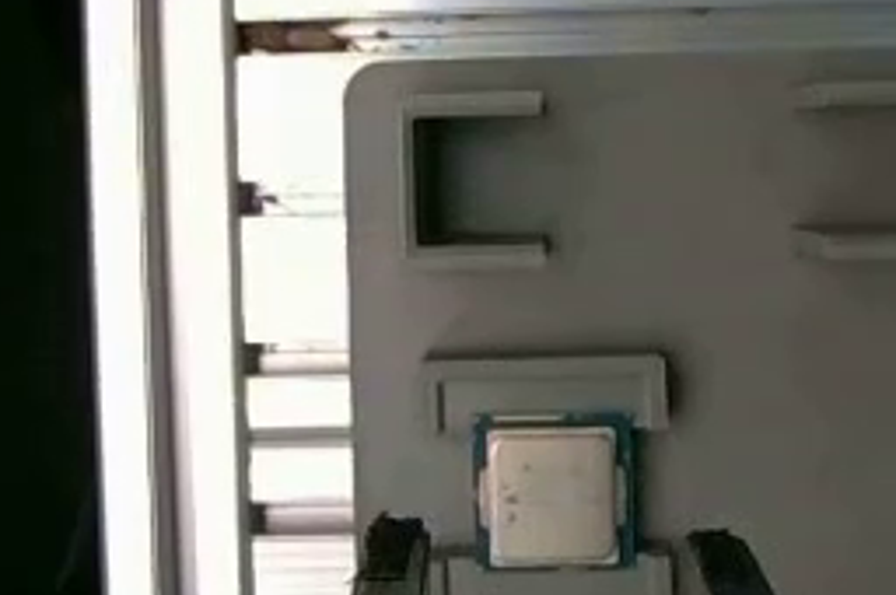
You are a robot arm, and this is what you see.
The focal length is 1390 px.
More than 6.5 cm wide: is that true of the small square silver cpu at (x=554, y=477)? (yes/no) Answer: no
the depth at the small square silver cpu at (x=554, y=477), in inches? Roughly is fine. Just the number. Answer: 13
